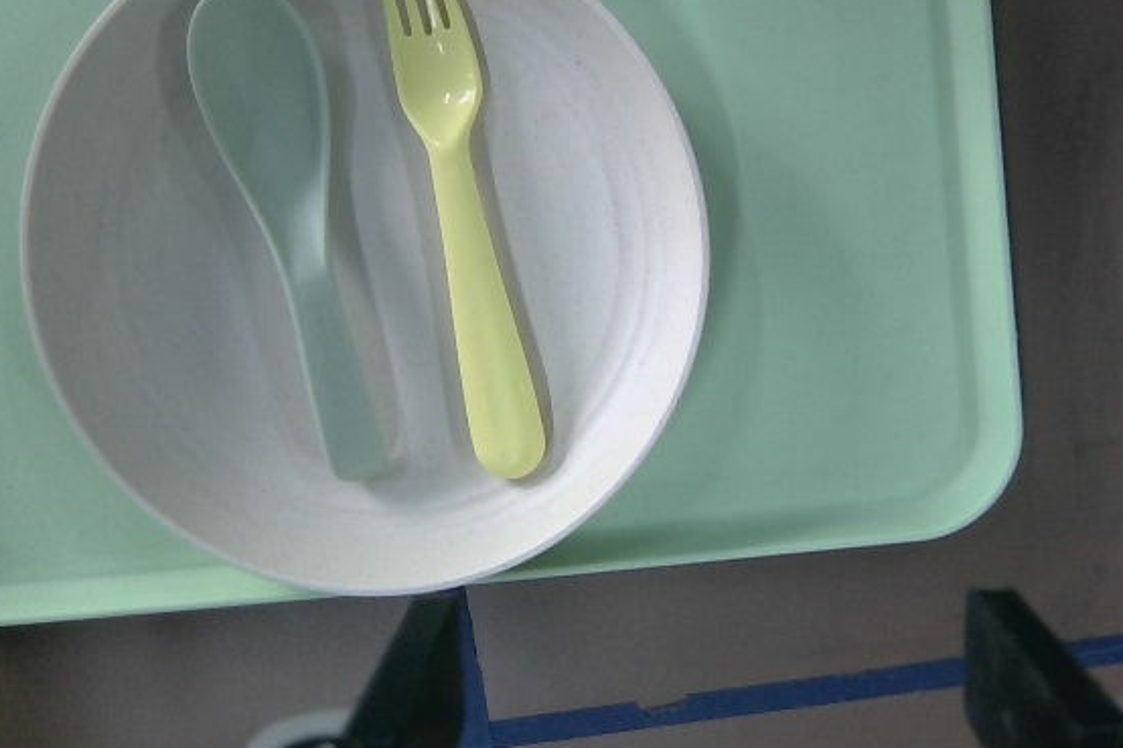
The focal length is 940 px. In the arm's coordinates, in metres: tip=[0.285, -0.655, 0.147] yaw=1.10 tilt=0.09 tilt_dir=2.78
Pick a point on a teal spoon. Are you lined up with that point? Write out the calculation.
Teal spoon: at (254, 59)
Where the gripper would land: (685, 460)
Offset right in the image ≈ -0.125 m
Offset up in the image ≈ 0.126 m
Image right, in the arm's axes = (cos(yaw), sin(yaw)) = (cos(1.10), sin(1.10)) = (0.454, 0.891)
Image up, in the arm's axes = (-sin(yaw), cos(yaw)) = (-0.891, 0.454)
Move = offset right × image right + offset up × image up = -0.125 × (0.454, 0.891) + 0.126 × (-0.891, 0.454) = (-0.169, -0.054) m
New position = tip + move = (0.285, -0.655) + (-0.169, -0.054) = (0.116, -0.709) m
Distance to move = √((-0.169)² + (-0.054)²) = 0.177 m
Lined up (within 0.02 m)? 0.177 ≥ 0.02, so no
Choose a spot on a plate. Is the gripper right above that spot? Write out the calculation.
Plate: at (155, 292)
Where the gripper would land: (685, 460)
Offset right in the image ≈ -0.162 m
Offset up in the image ≈ 0.058 m
Image right, in the arm's axes = (cos(yaw), sin(yaw)) = (cos(1.10), sin(1.10)) = (0.454, 0.891)
Image up, in the arm's axes = (-sin(yaw), cos(yaw)) = (-0.891, 0.454)
Move = offset right × image right + offset up × image up = -0.162 × (0.454, 0.891) + 0.058 × (-0.891, 0.454) = (-0.125, -0.118) m
New position = tip + move = (0.285, -0.655) + (-0.125, -0.118) = (0.160, -0.773) m
Distance to move = √((-0.125)² + (-0.118)²) = 0.172 m
Lined up (within 0.02 m)? 0.172 ≥ 0.02, so no
